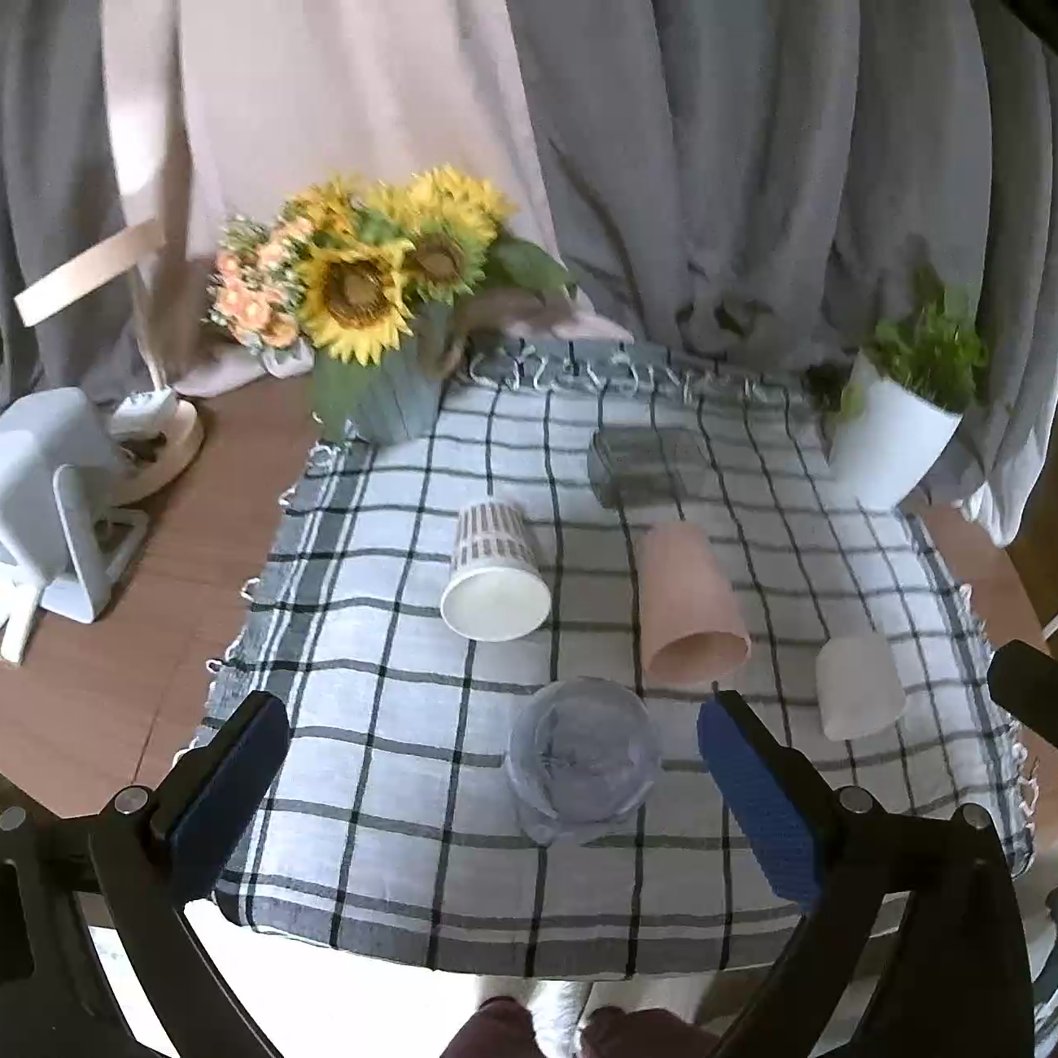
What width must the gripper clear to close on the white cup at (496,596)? 63 mm
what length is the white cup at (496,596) 101 mm
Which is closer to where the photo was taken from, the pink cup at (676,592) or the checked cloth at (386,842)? The checked cloth
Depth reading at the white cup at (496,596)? 328 mm
